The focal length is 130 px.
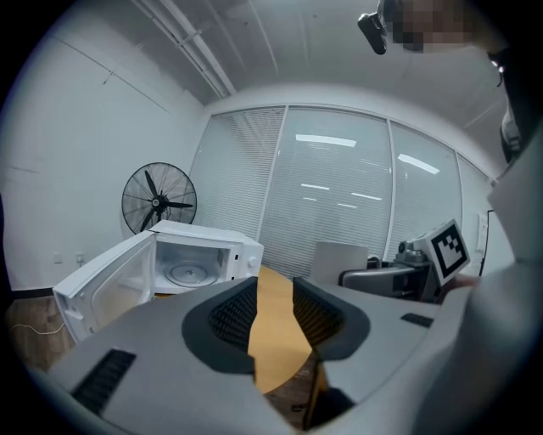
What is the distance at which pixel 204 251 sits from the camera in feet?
2.08

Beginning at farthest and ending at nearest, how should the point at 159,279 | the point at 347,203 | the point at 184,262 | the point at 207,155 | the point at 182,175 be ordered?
1. the point at 207,155
2. the point at 182,175
3. the point at 347,203
4. the point at 184,262
5. the point at 159,279

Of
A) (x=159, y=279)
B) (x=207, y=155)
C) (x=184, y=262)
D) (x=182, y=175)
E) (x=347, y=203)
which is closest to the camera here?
(x=159, y=279)

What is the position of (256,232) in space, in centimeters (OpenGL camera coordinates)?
(-14.3, -13.9, -112.2)

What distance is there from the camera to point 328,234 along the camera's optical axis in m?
0.97

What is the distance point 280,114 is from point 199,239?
57.65 inches

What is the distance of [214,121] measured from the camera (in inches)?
56.12

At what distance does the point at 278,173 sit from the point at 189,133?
57.13 inches

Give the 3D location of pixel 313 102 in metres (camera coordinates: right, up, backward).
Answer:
(0.444, 1.249, -1.088)

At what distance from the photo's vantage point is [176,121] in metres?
1.19

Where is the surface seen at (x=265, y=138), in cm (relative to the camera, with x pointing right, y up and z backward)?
(-7.0, 79.7, -119.3)

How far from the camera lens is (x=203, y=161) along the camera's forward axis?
4.544 feet

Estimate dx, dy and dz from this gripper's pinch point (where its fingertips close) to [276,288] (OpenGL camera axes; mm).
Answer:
(11, -352, -558)

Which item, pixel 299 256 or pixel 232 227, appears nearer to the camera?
pixel 299 256

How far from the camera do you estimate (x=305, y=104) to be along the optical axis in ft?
3.60

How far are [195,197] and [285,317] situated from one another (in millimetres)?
1236

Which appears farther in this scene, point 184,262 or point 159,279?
point 184,262

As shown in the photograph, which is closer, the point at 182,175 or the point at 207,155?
the point at 182,175

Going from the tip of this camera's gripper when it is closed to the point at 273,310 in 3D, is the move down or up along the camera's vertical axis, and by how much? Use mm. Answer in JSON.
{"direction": "down", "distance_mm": 333}

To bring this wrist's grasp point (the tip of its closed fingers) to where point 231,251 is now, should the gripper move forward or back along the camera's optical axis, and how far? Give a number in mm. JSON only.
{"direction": "forward", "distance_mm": 395}

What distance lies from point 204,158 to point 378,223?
1951mm

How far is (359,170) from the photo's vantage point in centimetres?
94.9

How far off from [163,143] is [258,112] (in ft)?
3.90

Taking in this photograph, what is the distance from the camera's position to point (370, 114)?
0.92 meters

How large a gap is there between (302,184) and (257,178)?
421 millimetres

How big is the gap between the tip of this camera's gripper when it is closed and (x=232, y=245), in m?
0.44

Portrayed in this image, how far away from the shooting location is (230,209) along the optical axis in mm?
1220
